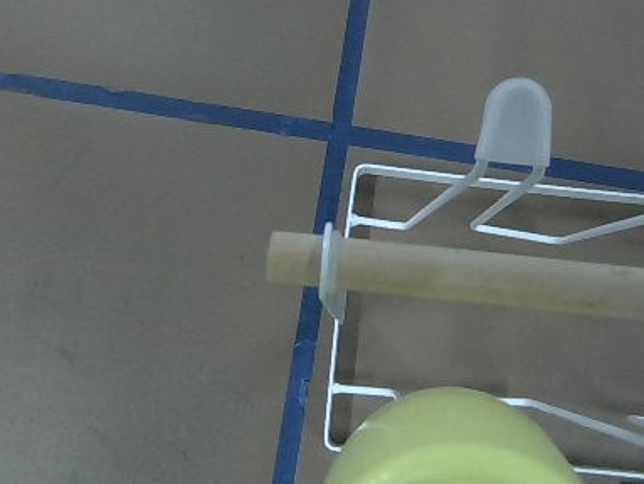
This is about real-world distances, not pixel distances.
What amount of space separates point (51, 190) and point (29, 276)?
0.04 meters

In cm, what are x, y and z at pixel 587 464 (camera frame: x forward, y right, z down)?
(34.7, 12.1, 10.2)

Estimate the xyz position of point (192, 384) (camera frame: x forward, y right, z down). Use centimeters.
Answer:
(36.7, -5.9, 6.5)

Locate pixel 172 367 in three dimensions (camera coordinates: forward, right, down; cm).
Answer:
(36.9, -6.9, 5.8)

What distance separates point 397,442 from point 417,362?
8.81 inches

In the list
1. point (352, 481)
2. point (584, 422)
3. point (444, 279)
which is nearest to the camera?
point (352, 481)

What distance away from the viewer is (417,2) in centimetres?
38.8

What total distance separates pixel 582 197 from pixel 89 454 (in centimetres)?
25.7

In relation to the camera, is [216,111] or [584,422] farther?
[216,111]

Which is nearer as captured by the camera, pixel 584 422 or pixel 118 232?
pixel 584 422

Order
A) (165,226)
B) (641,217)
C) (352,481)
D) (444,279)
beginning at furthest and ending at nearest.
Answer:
(165,226) > (641,217) > (444,279) > (352,481)

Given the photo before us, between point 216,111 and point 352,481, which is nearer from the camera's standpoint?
point 352,481

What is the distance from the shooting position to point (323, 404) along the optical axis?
36.1cm

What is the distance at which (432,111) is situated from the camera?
1.242 ft

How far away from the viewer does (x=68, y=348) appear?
374mm

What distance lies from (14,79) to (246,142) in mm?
117

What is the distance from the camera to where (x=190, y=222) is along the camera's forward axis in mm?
379

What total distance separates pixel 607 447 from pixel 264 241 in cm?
18.6

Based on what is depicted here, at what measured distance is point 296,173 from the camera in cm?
37.9

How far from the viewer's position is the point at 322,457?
1.172 feet

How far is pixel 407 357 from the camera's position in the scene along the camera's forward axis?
0.36 m

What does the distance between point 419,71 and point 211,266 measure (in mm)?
138

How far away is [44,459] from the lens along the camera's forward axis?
0.37 metres
